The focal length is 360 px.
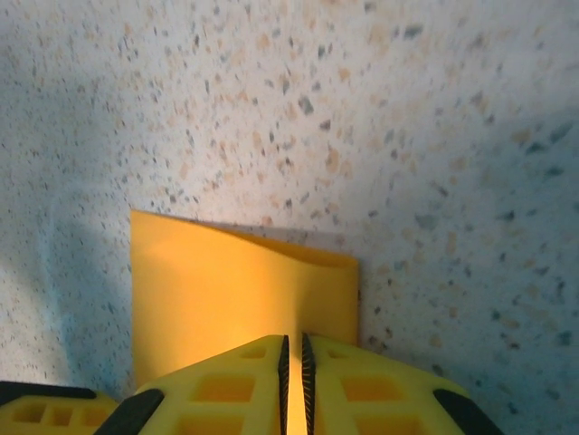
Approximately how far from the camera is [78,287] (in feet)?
0.55

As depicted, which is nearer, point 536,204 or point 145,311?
point 536,204

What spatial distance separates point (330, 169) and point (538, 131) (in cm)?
4.2

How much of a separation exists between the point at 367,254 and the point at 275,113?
1.71 inches

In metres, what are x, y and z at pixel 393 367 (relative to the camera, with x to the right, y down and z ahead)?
(0.020, 0.029, 0.071)

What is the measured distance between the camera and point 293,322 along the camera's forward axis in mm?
96

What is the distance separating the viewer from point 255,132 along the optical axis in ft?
0.32

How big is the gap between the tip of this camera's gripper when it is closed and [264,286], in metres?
0.02

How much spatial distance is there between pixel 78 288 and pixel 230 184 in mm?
113

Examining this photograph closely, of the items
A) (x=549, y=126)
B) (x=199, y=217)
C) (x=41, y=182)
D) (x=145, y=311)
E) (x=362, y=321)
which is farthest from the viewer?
(x=41, y=182)

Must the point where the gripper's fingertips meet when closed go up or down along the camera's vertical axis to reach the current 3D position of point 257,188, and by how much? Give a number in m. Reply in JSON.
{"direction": "up", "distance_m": 0.044}

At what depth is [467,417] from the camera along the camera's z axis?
0.06 m

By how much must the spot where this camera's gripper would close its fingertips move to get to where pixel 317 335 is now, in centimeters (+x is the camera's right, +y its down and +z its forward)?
(0.5, -0.7, -0.6)

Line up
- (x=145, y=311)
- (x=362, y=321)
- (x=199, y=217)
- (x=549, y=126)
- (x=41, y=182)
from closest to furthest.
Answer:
(x=549, y=126) → (x=362, y=321) → (x=199, y=217) → (x=145, y=311) → (x=41, y=182)

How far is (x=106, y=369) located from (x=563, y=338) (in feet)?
0.57

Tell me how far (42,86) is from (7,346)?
17.8 centimetres

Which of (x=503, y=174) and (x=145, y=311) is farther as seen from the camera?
(x=145, y=311)

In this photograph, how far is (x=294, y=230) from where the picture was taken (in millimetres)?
94

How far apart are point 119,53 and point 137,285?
0.09 meters

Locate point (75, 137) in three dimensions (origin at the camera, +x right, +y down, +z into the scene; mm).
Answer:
(-94, -36, 153)

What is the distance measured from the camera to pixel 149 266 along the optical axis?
0.13 meters

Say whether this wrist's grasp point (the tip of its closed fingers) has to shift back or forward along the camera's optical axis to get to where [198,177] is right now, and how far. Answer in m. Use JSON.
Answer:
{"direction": "forward", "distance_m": 0.019}

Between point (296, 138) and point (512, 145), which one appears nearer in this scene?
point (512, 145)

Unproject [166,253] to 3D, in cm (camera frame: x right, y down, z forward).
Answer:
(-4.4, 1.1, 12.6)

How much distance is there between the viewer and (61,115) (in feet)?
0.52

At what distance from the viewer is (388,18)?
74mm

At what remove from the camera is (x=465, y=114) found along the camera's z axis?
69mm
